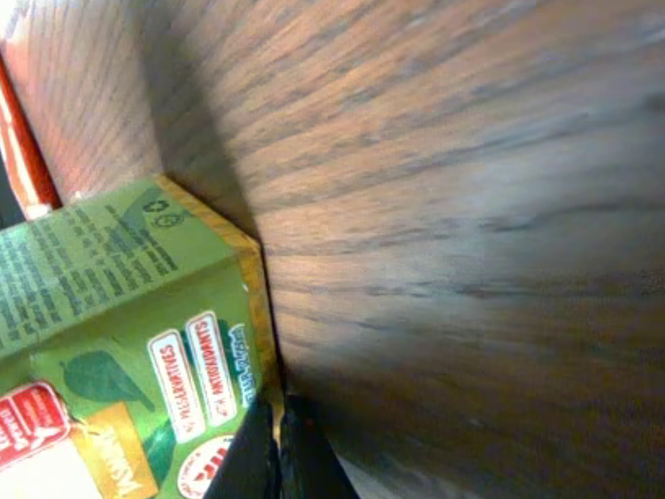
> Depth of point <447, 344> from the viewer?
~54 millimeters.
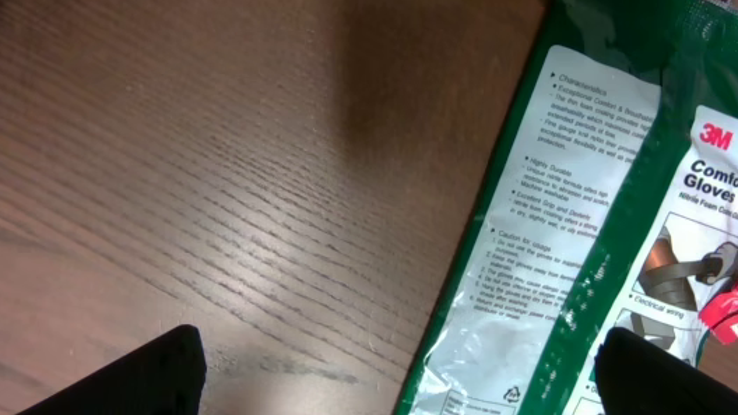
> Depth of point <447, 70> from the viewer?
~186 millimeters.
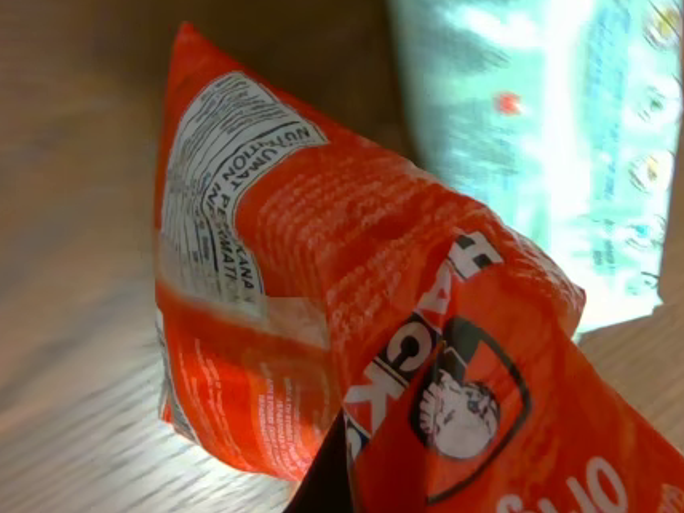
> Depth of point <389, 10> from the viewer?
~145 millimeters.
